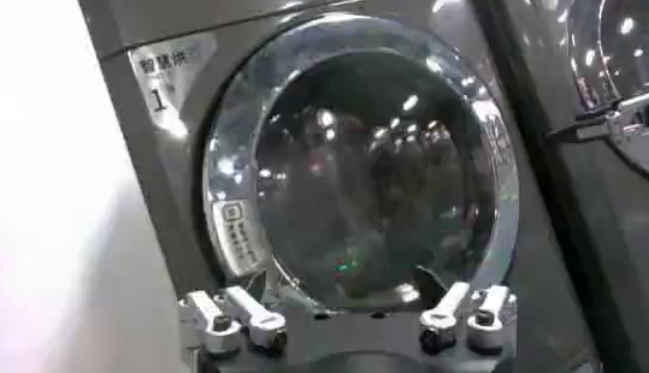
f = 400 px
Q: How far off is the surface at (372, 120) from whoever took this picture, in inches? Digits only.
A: 27.9
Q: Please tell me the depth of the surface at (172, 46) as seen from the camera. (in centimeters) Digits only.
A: 57.9
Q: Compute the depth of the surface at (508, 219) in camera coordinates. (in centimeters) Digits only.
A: 67.9
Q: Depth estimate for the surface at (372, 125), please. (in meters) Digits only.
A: 0.710
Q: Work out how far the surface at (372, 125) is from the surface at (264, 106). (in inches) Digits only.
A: 8.2
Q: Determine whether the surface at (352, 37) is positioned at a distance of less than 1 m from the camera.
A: Yes
